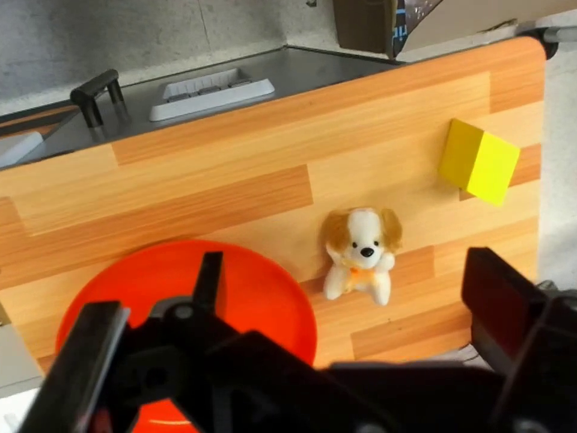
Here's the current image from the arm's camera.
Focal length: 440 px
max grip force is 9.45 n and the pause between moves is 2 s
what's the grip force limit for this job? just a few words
9.45 n
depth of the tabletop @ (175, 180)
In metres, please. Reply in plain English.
Somewhere near 0.282 meters.
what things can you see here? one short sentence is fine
there's a toy dog, a yellow block and a round red-orange plate on a wooden tabletop, with a black gripper in front.
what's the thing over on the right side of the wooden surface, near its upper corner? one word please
block
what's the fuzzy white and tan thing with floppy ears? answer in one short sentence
it's a small stuffed toy dog.
